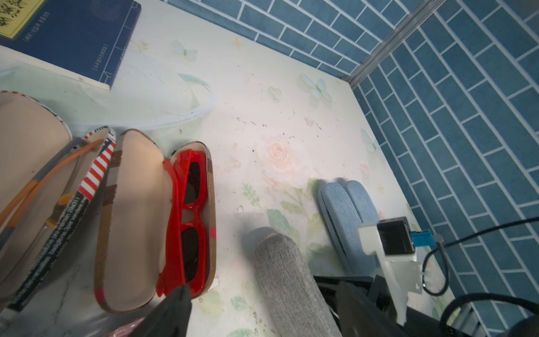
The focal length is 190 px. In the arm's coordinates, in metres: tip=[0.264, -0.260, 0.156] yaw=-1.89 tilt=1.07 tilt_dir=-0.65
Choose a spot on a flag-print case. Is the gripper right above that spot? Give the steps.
Flag-print case: pixel (96, 169)
Spot straight below the gripper: (206, 290)
Offset right in the image ≈ -0.107 m
Offset up in the image ≈ 0.084 m
Image right, in the arm's axes = (cos(yaw), sin(yaw)) = (cos(-1.89), sin(-1.89)) = (-0.314, -0.949)
Image up, in the arm's axes = (-sin(yaw), cos(yaw)) = (0.949, -0.314)
Move = offset right × image right + offset up × image up = -0.107 × (-0.314, -0.949) + 0.084 × (0.949, -0.314) = (0.113, 0.075) m
Goal = tip + move = (0.264, -0.260) + (0.113, 0.075) = (0.377, -0.185) m
Length of the move = √(0.113² + 0.075²) = 0.136 m
Lined up (within 0.02 m)? 0.136 ≥ 0.02, so no
